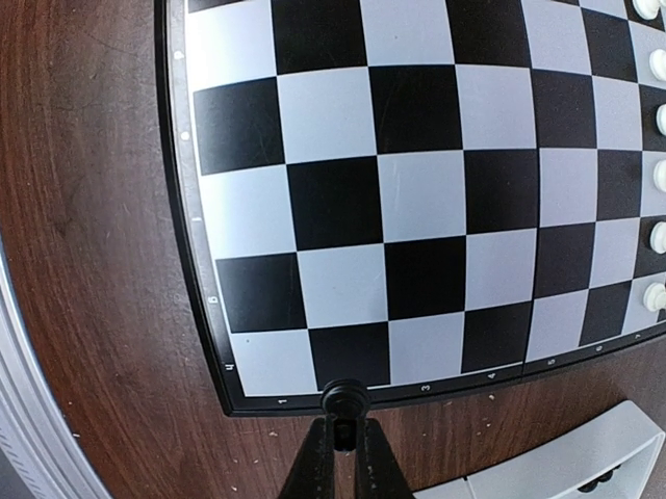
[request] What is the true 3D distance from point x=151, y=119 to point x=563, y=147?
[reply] That's roughly 0.170 m.
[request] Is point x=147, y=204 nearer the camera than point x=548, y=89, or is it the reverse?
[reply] That would be point x=548, y=89.
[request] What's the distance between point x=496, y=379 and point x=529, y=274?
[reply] Close to 0.052 m.
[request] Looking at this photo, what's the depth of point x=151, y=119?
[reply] 0.129 m from the camera.
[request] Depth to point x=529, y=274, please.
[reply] Its depth is about 0.131 m.
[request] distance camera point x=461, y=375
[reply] Estimated at 0.143 m.
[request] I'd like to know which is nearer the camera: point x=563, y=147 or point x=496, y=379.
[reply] Point x=563, y=147 is the nearer one.
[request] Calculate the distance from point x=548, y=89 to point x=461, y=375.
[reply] It comes to 0.125 m.
